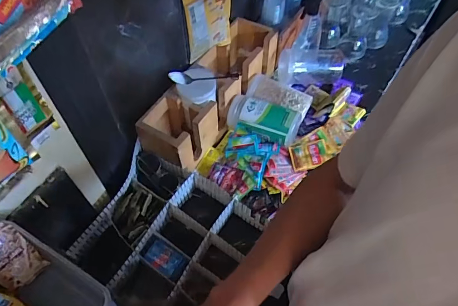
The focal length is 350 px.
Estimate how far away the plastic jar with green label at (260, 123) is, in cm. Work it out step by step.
Endpoints: (229, 109), (297, 131)
Real size: about 18.0 cm
Size in the image = sqrt((297 - 229)^2 + (131 - 109)^2) = 71 px
Depth = focal length * real size / size in the image = 350 * 18.0 / 71 = 88.7 cm
